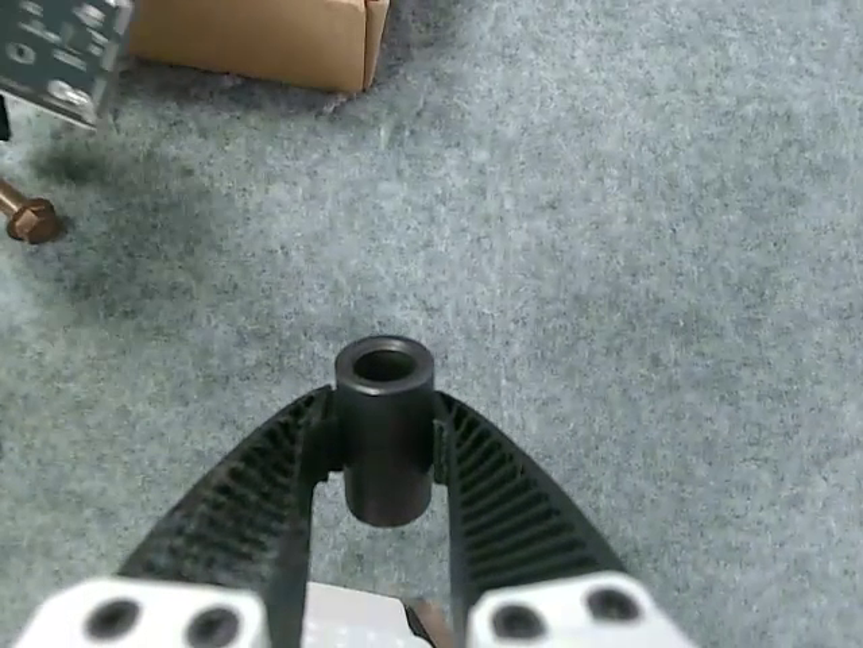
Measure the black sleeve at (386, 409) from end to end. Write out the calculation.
True size ≈ 4.2 cm
Endpoints: (385, 335), (389, 526)
Apparent size = sqrt((389 - 385)^2 + (526 - 335)^2) = 191 px
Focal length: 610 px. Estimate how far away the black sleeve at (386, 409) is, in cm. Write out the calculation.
Depth = focal length * true size / apparent size = 610 * 4.2 / 191 = 13.4 cm
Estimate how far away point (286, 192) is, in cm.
27.5
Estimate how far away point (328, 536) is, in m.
0.256
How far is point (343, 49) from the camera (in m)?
0.248
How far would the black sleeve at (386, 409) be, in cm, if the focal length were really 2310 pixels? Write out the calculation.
Depth = focal length * true size / apparent size = 2310 * 4.2 / 191 = 50.8 cm
